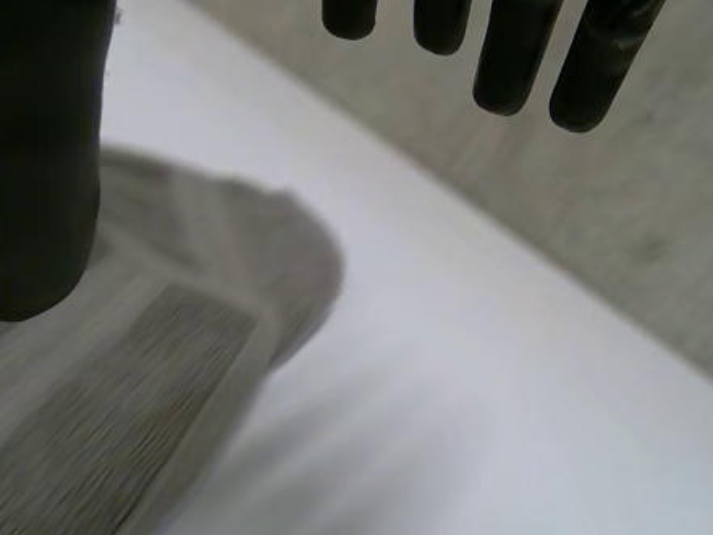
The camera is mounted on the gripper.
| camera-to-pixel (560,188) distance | 66 cm |
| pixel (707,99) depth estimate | 57 cm |
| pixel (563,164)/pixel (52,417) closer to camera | pixel (52,417) |
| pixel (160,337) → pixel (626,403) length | 36 cm |
